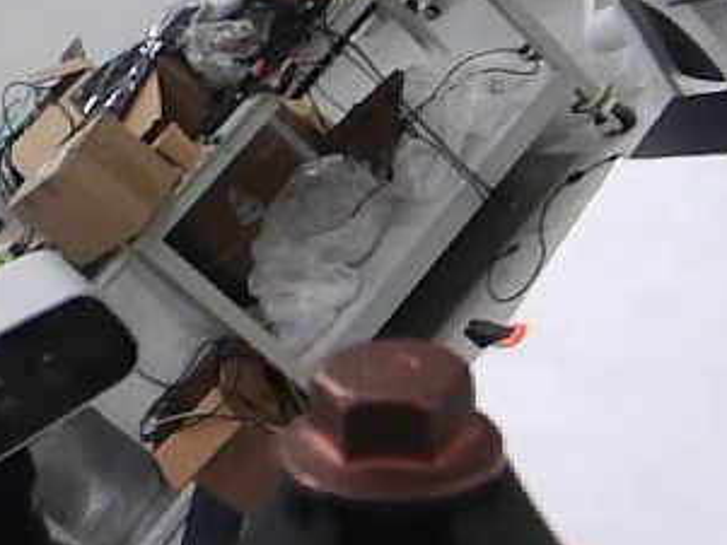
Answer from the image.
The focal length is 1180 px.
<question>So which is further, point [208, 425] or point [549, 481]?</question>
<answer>point [208, 425]</answer>
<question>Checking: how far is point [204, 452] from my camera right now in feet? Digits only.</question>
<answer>8.7</answer>
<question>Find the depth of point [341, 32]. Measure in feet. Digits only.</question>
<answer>8.9</answer>
